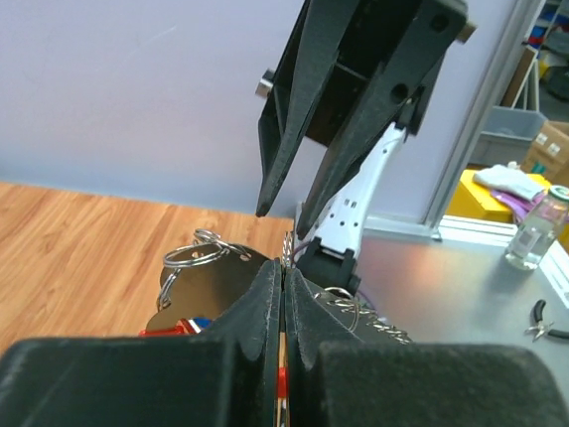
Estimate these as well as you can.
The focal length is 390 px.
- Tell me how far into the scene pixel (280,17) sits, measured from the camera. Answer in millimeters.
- 651 mm.
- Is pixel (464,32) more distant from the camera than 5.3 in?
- Yep.
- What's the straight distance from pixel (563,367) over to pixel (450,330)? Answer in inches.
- 6.9 in.
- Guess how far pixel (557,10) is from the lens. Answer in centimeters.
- 460.4 cm.
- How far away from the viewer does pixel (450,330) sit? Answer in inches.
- 24.8 in.
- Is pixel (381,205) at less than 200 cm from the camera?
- Yep.
